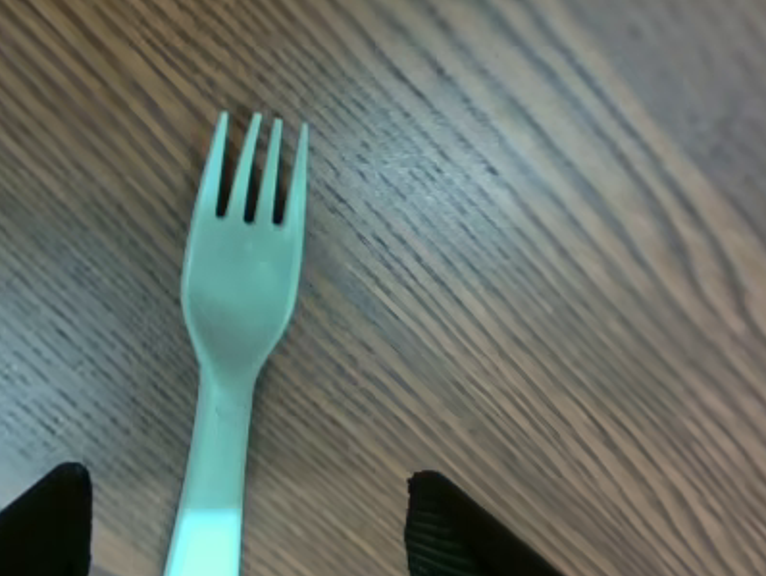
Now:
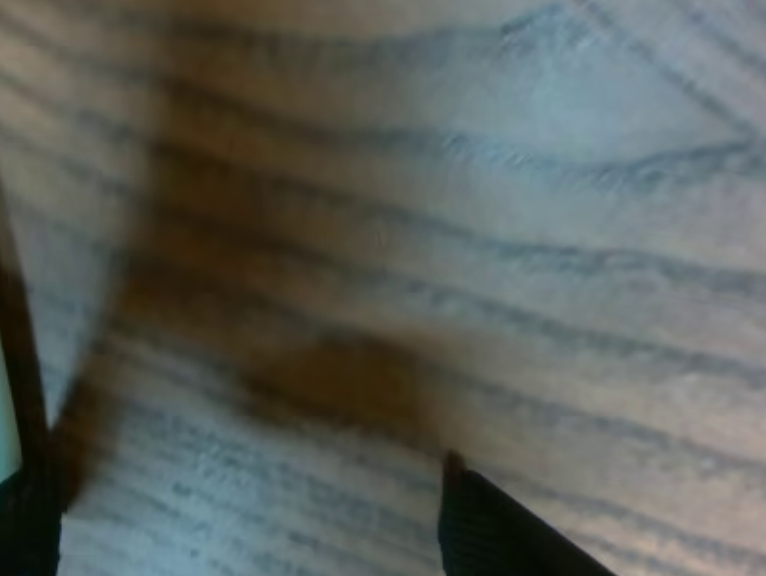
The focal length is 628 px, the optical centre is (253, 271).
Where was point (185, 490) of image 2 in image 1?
out of view
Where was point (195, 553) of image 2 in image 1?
out of view
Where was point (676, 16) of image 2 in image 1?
out of view
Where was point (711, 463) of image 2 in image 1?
out of view
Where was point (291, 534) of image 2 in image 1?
out of view
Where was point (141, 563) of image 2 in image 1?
out of view
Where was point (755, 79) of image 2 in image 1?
out of view
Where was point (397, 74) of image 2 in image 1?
out of view
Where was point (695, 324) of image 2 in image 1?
out of view
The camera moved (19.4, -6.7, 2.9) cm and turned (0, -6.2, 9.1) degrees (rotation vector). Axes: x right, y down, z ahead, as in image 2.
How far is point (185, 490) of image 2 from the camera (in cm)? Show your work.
In image 1: out of view, so can't triangulate
Depth ~ 9.8 cm
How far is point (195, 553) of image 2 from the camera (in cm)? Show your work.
In image 1: out of view, so can't triangulate
Depth ~ 10.1 cm
